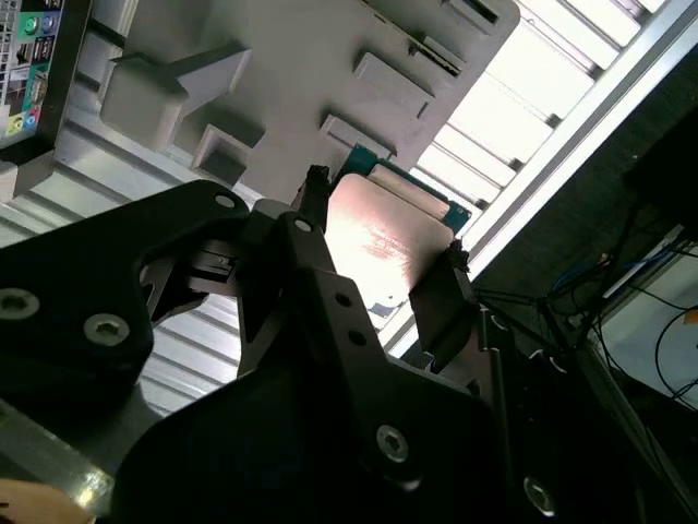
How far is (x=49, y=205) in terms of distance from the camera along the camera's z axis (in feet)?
1.221

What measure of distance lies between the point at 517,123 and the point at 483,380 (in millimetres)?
275

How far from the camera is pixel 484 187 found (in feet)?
1.131

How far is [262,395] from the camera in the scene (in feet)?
0.226

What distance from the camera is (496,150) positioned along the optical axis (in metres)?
0.329

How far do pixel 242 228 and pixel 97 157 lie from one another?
1.008 feet

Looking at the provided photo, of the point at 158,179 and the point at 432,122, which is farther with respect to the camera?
the point at 158,179

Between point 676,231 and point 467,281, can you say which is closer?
point 467,281

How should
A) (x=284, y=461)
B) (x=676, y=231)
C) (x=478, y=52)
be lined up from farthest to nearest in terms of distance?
(x=676, y=231), (x=478, y=52), (x=284, y=461)

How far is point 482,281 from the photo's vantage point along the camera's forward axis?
1367mm

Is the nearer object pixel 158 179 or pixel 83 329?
pixel 83 329

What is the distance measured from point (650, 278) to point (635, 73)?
111.3cm

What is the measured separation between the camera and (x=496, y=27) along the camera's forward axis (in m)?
0.259

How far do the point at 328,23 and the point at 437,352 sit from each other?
0.242 metres

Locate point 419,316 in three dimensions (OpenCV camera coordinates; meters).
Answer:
(0.025, 0.019, 0.149)

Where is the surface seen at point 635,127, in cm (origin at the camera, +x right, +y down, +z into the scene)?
(74.9, -34.5, 111.3)

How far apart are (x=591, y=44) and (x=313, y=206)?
0.270 m

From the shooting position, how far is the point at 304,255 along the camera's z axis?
9.7 centimetres

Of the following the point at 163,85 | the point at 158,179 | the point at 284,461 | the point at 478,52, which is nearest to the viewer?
the point at 284,461

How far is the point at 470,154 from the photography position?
1.087 ft

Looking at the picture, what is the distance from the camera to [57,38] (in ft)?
0.940

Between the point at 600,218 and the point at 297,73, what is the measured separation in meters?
1.219

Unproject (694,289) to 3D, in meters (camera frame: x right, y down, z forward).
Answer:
(0.970, 0.083, 1.195)
